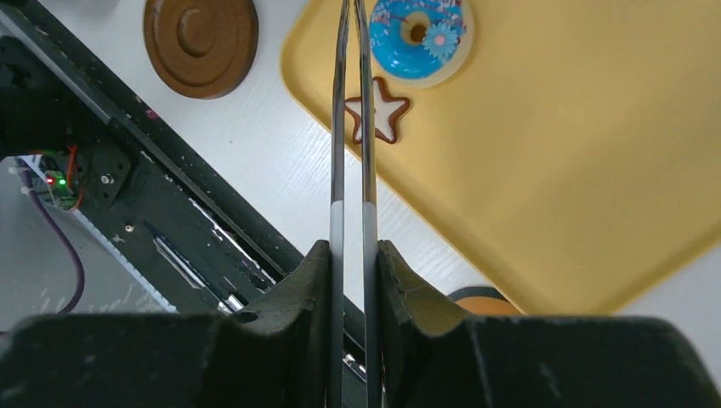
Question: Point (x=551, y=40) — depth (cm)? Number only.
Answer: 23

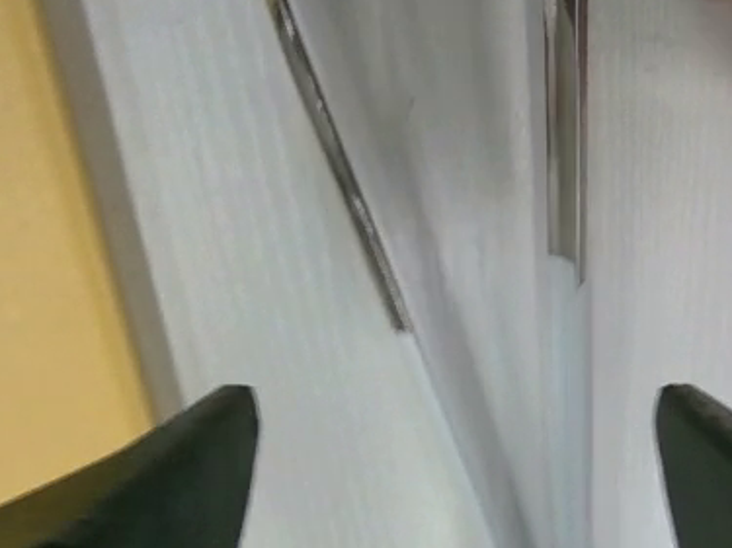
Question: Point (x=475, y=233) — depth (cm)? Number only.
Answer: 22

